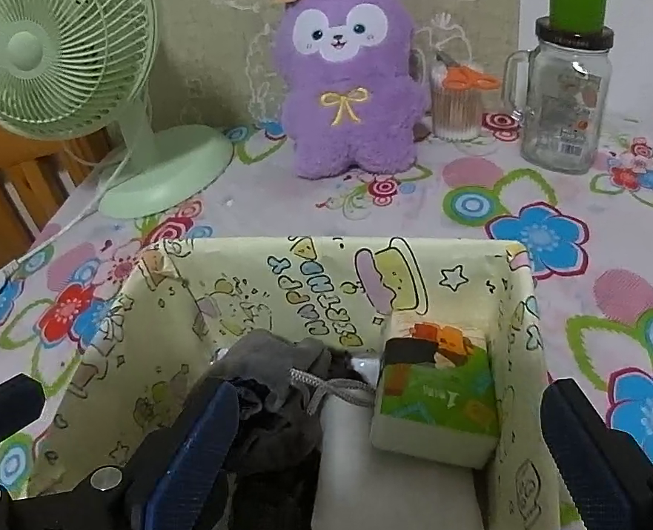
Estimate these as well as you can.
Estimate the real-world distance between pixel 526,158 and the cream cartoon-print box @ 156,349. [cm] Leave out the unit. 36.8
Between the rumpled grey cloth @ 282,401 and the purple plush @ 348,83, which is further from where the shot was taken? purple plush
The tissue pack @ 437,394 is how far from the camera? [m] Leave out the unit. 0.182
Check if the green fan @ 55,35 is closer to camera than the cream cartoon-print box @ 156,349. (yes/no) No
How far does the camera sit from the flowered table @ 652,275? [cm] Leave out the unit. 27.9
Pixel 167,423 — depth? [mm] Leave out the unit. 231
